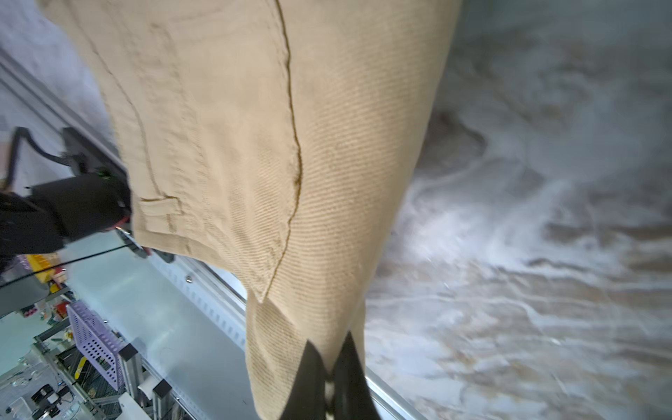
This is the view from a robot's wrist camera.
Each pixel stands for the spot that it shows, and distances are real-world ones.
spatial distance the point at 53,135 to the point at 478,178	49.7 centimetres
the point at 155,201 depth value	20.4 centimetres
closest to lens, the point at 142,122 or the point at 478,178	The point at 478,178
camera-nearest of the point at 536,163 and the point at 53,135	The point at 536,163
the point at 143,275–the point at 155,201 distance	24.1 centimetres
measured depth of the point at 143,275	36.9 centimetres
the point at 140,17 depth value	12.9 centimetres
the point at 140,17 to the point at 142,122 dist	6.4 centimetres
